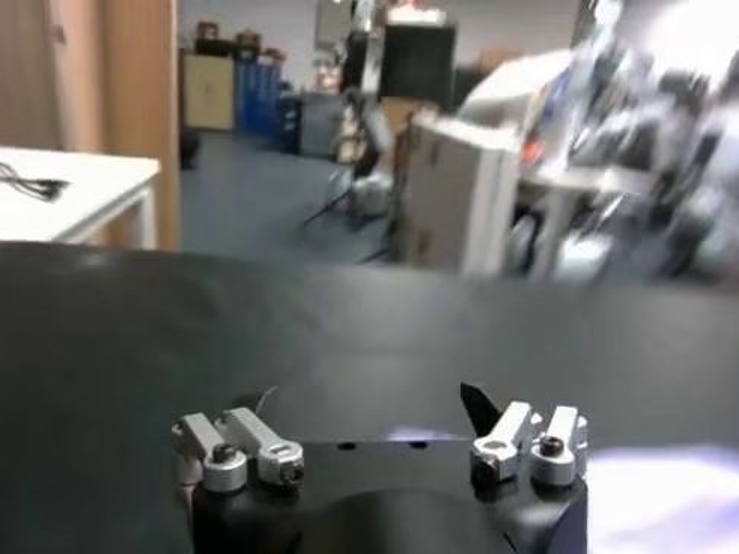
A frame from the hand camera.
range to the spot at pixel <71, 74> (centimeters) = 157.5
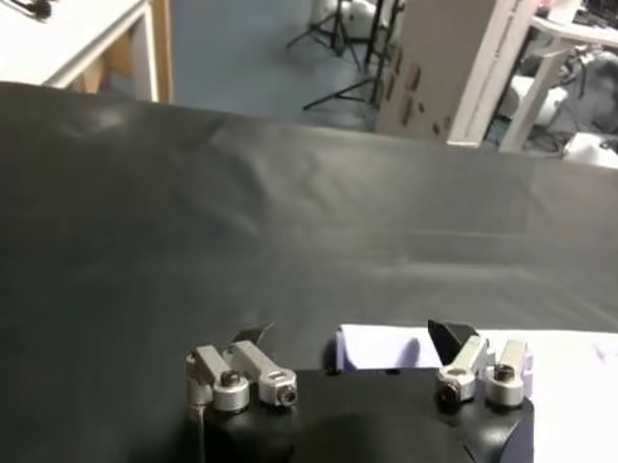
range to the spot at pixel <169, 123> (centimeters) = 38.2
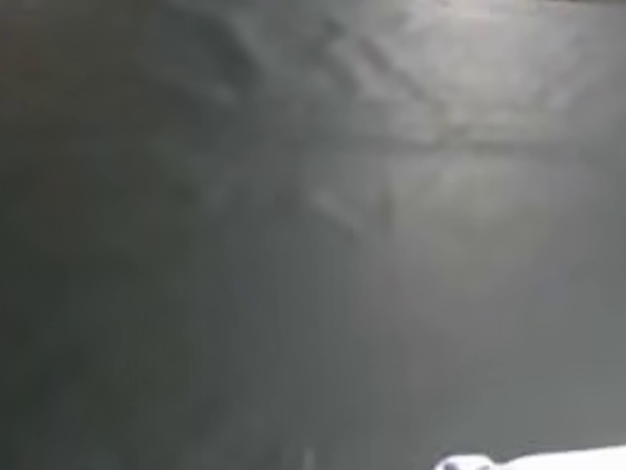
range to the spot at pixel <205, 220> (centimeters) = 32.1
